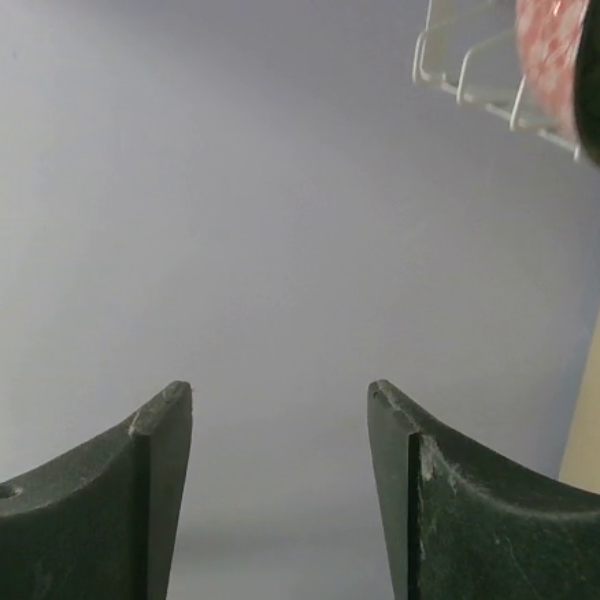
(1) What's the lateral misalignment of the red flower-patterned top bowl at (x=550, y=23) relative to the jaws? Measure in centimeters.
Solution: 7.5 cm right.
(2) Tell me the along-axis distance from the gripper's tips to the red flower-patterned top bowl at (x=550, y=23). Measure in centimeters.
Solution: 7.8 cm.
